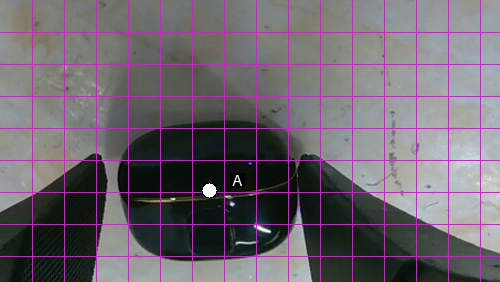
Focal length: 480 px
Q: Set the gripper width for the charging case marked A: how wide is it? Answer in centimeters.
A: 5.3 centimetres
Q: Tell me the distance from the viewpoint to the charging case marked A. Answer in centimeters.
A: 13.3 centimetres
